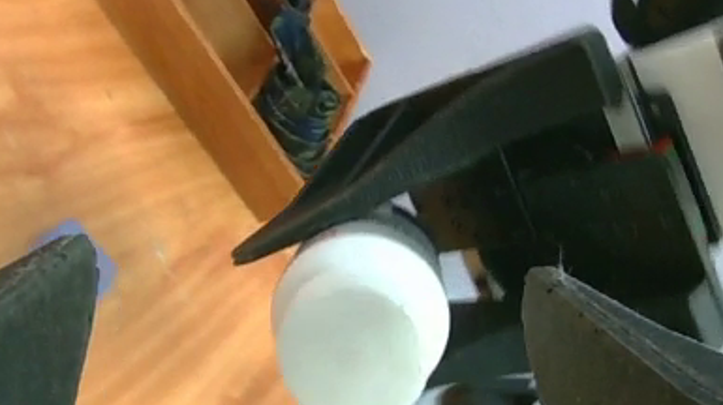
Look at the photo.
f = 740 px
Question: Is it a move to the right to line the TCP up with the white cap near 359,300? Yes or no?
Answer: yes

